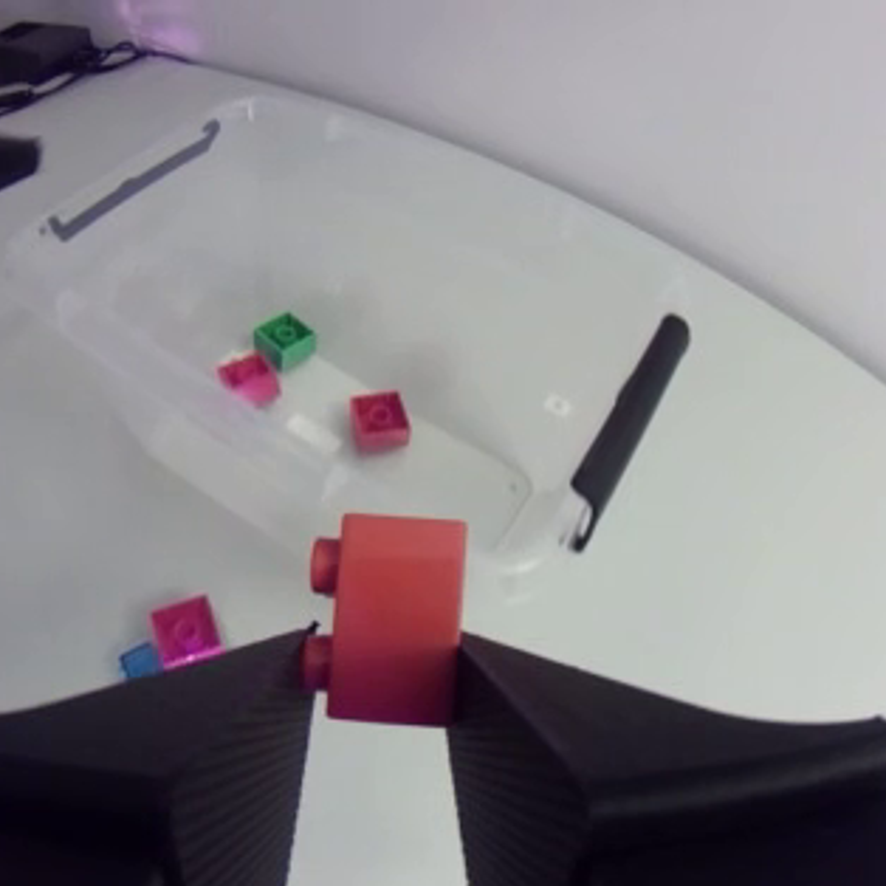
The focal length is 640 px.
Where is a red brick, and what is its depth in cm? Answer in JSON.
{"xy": [404, 605], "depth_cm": 10.1}
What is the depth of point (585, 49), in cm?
47.5
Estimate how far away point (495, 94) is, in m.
0.567
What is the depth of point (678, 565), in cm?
38.3
